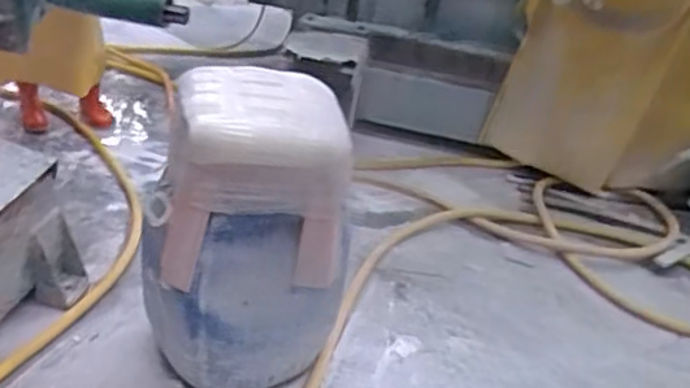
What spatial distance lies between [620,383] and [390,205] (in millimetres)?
892

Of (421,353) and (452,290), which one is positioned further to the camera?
(452,290)

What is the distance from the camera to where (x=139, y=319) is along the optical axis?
1.723 metres

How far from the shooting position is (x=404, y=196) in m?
2.559

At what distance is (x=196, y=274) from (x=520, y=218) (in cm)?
143.0

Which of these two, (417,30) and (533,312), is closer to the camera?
(533,312)

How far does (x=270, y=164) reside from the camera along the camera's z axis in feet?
4.342

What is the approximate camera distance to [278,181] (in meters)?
1.337

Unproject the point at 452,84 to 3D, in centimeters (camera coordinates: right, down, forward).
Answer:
(40.6, -42.0, 285.6)

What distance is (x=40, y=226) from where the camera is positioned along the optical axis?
169.1 cm

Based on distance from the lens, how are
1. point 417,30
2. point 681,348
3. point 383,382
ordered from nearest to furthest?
point 383,382 < point 681,348 < point 417,30

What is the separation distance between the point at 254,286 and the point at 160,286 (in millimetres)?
198

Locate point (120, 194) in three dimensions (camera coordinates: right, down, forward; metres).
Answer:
(-0.732, 0.002, 2.310)

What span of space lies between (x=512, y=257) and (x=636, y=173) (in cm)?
78.4

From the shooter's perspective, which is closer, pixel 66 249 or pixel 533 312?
pixel 66 249

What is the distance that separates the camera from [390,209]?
245.2 centimetres

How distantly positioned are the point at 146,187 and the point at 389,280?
0.912 meters

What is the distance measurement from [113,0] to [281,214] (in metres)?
0.912

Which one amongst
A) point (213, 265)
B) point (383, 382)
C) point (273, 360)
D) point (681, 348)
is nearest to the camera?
point (213, 265)

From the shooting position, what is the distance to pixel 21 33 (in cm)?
172.1

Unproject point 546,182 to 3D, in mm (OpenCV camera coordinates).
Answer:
(699, -45, 2690)

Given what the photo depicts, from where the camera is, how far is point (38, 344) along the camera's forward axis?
5.369 feet

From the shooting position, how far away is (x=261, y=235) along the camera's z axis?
1.394m
